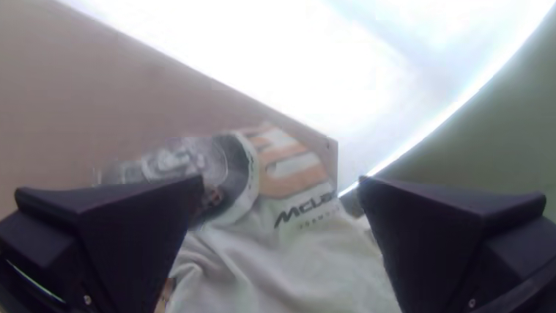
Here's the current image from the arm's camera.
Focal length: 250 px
How far is the surface at (159, 223) from me, looking through this camera (m)? Round it. Reply in plain English. -> Roughly 0.07 m.
How far away does the surface at (110, 50) sit from the point where this was shot (m)? Round it. Reply in plain English. -> Its depth is about 0.29 m.
For this image, is the camera closer to the surface at (97, 116) or not, when compared with the surface at (400, 22)? -> Yes
Checking: how far is the surface at (236, 136) from my camera right now (m)? Round it. Reply in plain English. -> The depth is 0.24 m.
Work out how far the surface at (428, 143) is from the camera's viewpoint. Answer in m. Round it. Reply in plain English. -> Close to 0.63 m.
